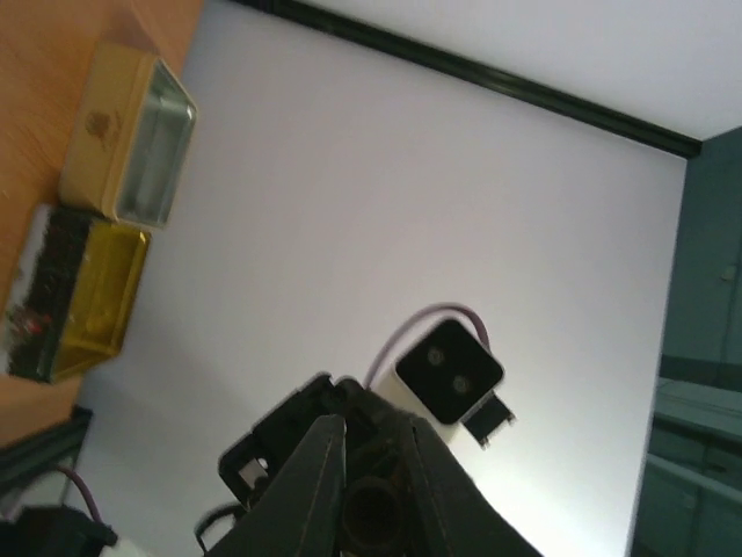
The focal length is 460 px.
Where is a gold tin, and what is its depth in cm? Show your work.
Position in the image: (135, 124)
Edges: (109, 216), (153, 55)
Apparent size = sqrt((153 - 109)^2 + (216 - 55)^2) = 167 px
Actual size: about 17.3 cm
Distance = focal length * actual size / apparent size = 460 * 17.3 / 167 = 47.7 cm
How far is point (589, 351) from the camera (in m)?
0.808
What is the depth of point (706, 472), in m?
2.346
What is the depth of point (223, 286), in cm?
72.9
